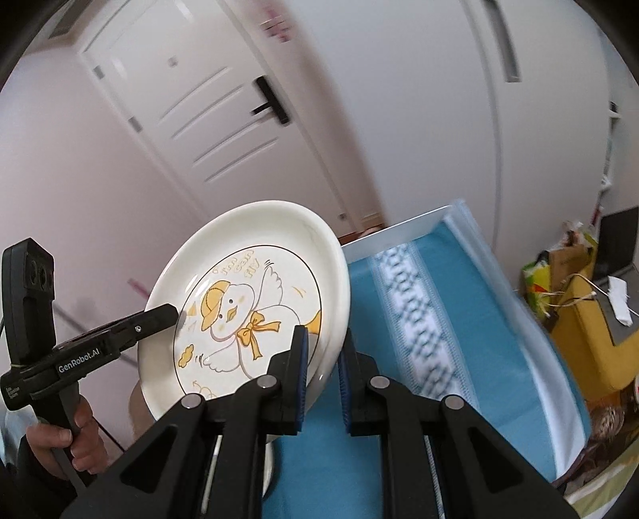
Q: Which is nearer in depth, the spot at pixel 145,295 or the spot at pixel 388,153?
A: the spot at pixel 388,153
Q: nearer the camera? the blue tablecloth at 471,339 or the spot at pixel 480,163
A: It looks like the blue tablecloth at 471,339 is nearer.
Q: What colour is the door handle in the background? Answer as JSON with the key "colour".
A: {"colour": "black"}
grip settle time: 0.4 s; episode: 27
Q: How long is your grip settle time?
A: 0.4 seconds
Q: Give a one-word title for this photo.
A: Plate
Q: What's the camera depth reading for the spot at pixel 225,391?
A: Depth: 13.9cm.
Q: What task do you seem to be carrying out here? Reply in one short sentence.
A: I seem to be handling a plate above a cloth-covered table.
Q: What is the distance between the camera and the spot at pixel 207,196?
A: Its depth is about 120.5cm.
